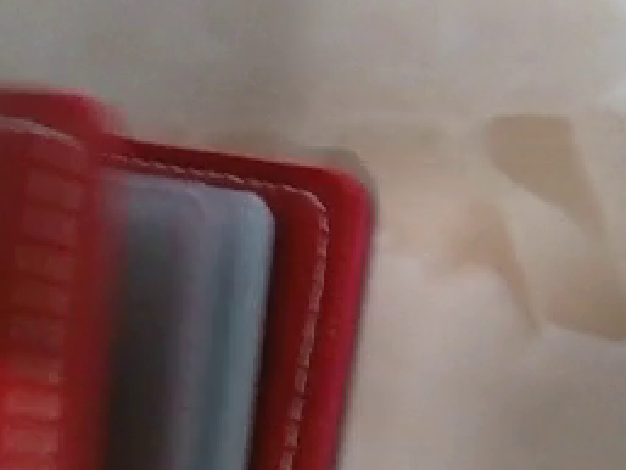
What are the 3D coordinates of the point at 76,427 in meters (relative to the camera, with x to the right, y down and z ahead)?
(-0.022, 0.018, 0.090)

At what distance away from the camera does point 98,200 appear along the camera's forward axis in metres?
0.090

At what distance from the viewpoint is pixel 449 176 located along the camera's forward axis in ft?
0.319

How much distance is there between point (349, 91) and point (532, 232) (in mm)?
26

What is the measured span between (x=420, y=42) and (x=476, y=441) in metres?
0.041

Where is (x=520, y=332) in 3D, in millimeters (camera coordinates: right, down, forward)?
(20, 9, 92)

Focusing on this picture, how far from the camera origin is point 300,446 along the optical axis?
0.334 ft

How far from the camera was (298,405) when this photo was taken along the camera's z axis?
102mm

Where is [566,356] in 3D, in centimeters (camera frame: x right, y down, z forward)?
(2.4, 1.1, 8.8)

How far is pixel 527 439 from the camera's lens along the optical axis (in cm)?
9.0

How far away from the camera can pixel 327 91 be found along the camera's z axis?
0.351ft

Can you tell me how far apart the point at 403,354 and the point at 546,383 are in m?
0.016

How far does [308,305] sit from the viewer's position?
10.1 cm

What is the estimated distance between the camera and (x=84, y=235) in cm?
9.0

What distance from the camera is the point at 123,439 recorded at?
97 mm

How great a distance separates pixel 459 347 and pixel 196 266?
0.089ft

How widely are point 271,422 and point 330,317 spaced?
0.013 meters
